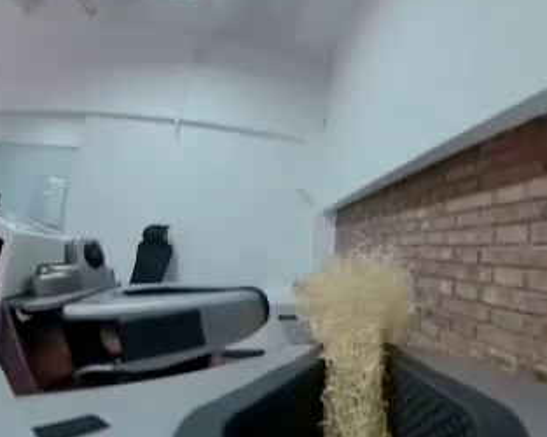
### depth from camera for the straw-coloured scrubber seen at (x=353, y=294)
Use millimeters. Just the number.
94

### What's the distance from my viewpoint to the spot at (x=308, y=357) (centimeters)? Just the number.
8.9

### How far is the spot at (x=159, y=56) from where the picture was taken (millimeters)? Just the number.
2634

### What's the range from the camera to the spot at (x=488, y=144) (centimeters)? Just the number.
63.4

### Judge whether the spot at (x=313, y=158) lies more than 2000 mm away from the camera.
Yes

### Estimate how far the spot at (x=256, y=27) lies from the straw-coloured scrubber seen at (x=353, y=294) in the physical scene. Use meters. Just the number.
3.276

